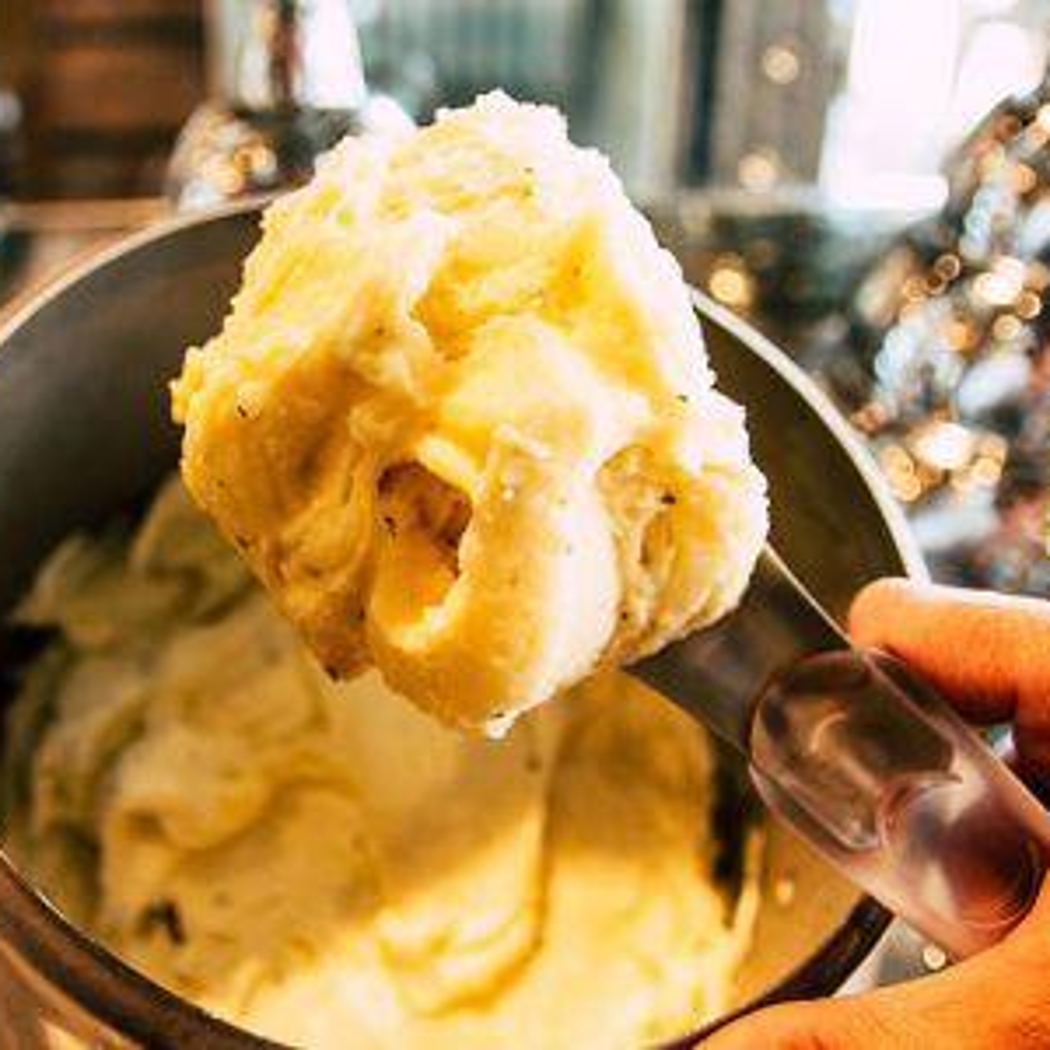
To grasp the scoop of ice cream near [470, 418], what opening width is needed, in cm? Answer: I'd say 8.2 cm.
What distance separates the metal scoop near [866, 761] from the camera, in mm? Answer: About 369 mm.
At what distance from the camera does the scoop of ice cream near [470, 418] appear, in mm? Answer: It's roughly 344 mm from the lens.
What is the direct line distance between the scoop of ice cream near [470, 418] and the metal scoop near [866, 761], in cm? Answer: Just about 8.0 cm.
